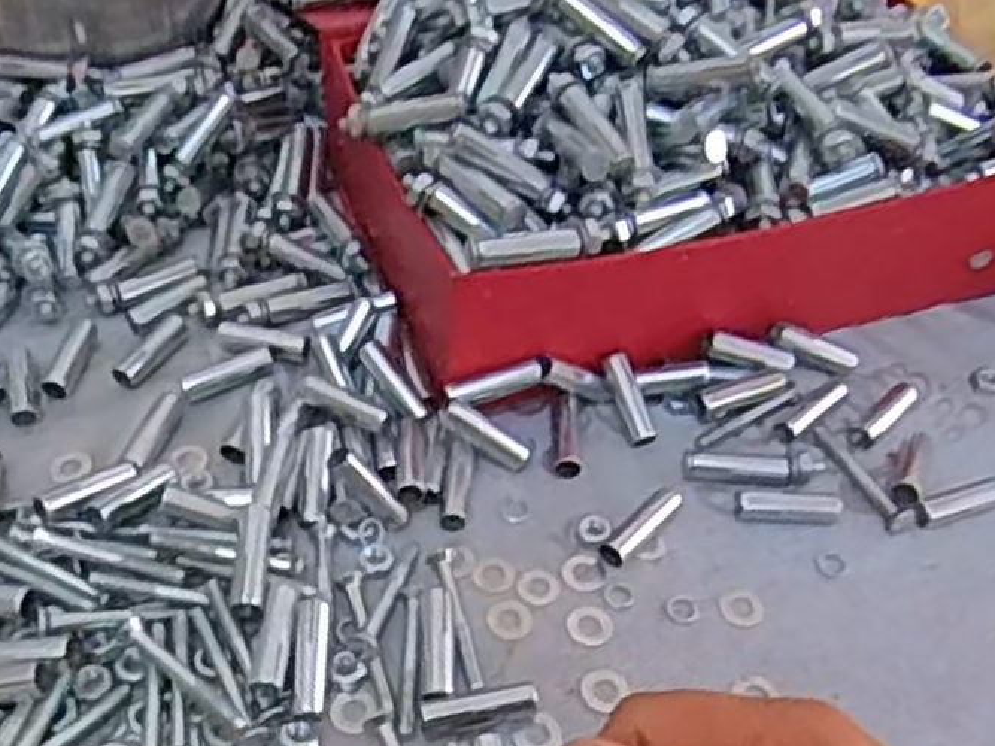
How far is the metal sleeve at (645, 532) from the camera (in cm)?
44.0
